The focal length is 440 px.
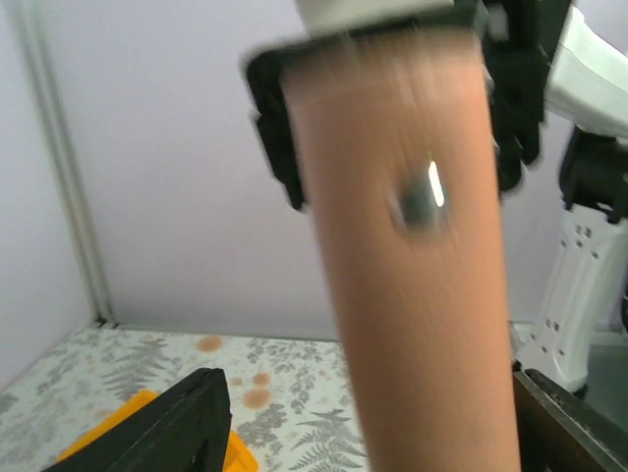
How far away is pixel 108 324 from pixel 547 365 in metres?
0.81

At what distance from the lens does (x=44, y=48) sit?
0.75 metres

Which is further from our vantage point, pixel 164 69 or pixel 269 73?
pixel 164 69

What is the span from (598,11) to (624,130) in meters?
0.37

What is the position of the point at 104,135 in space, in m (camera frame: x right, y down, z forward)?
(-0.358, -0.174, 0.796)

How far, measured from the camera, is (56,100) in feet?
2.56

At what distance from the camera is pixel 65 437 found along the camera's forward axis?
63.7 cm

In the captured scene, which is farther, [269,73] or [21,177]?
[21,177]

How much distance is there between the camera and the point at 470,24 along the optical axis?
0.12m

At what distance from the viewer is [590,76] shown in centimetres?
28.1

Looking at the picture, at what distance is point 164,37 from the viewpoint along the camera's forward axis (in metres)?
0.72

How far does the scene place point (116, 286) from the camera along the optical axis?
0.92 meters

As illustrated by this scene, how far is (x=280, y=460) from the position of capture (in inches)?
22.61

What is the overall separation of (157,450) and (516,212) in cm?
75.6

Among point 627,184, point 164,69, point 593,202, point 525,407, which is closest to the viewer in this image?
point 525,407

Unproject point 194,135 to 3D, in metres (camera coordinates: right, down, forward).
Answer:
(-0.199, -0.171, 0.771)

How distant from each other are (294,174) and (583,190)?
1.145 ft

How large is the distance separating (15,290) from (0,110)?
10.90 inches

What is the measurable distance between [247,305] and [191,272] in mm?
124

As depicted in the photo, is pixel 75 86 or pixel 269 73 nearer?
pixel 269 73

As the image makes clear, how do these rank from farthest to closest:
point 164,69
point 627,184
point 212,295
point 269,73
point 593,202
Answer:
point 212,295, point 164,69, point 593,202, point 627,184, point 269,73

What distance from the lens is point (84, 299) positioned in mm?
906

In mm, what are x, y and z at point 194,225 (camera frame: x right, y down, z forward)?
(-216, -19, 838)
